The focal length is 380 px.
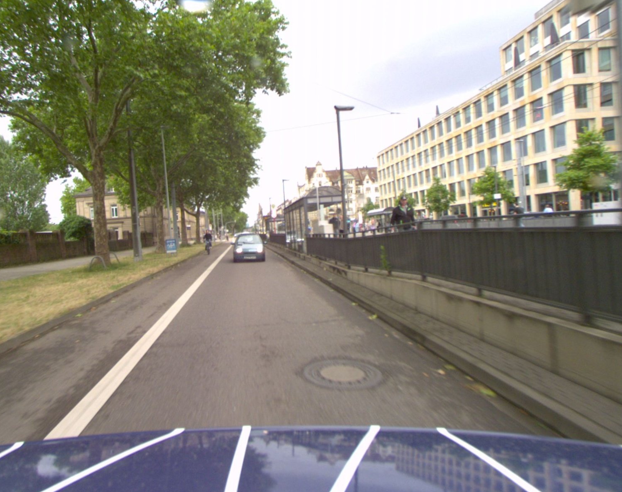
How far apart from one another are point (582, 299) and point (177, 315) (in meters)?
6.35

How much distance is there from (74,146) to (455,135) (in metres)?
60.5

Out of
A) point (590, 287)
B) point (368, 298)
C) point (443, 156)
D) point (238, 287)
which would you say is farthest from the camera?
point (443, 156)

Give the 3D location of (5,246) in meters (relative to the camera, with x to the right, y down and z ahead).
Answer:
(-19.69, 0.09, 21.40)

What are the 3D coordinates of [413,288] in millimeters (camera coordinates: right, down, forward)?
(1601, 706, 6707)

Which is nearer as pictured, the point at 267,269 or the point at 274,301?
the point at 274,301

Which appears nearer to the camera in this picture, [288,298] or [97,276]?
[288,298]

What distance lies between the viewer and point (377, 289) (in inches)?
311

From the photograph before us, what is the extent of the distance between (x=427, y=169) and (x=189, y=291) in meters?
73.6

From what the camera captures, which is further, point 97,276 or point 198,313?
point 97,276

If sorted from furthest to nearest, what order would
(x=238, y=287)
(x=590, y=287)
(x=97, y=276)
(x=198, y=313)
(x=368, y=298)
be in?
(x=97, y=276) > (x=238, y=287) > (x=368, y=298) > (x=198, y=313) > (x=590, y=287)

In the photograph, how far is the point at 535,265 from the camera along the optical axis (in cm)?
400

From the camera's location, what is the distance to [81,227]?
3264cm

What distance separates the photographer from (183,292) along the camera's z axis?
10312 millimetres

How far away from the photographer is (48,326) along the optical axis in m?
6.04

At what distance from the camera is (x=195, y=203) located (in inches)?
2034

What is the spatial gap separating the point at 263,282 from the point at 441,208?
5340 cm

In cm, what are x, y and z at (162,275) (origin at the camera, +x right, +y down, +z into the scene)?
(-606, 121, 1451)

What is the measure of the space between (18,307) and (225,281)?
592 cm

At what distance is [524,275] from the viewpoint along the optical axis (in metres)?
4.16

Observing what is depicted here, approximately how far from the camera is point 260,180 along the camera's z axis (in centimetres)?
3282

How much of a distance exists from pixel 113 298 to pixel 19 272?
45.5ft

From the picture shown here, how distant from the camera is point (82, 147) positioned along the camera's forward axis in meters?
20.8
